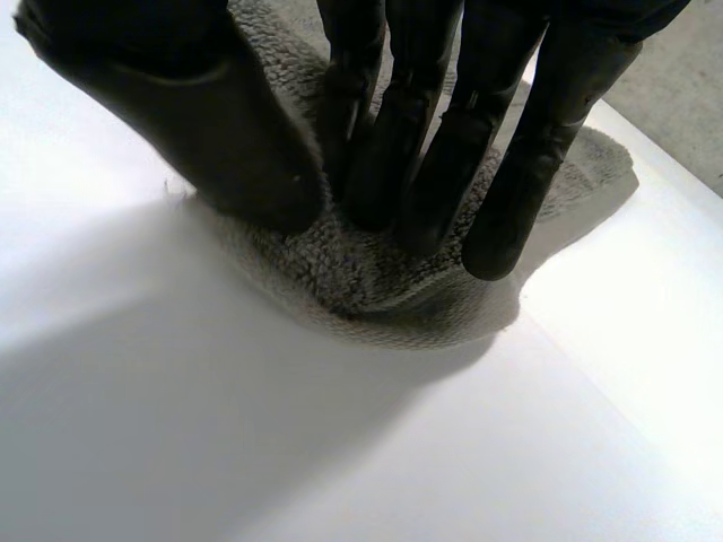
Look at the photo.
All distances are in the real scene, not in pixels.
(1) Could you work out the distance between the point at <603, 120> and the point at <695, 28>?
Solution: The estimated distance from the point at <695, 28> to the point at <603, 120> is 5.7 in.
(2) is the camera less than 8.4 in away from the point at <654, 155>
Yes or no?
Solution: no
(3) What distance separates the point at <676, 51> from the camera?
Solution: Seen from the camera, the point at <676, 51> lies at a depth of 21.4 in.
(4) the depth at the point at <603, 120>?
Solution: Relative to the camera, the point at <603, 120> sits at a depth of 21.4 in.
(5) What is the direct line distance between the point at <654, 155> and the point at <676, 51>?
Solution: distance from the point at <654, 155> to the point at <676, 51> is roughly 5.3 in
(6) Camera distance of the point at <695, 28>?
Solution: The distance from the camera to the point at <695, 28> is 20.7 in.
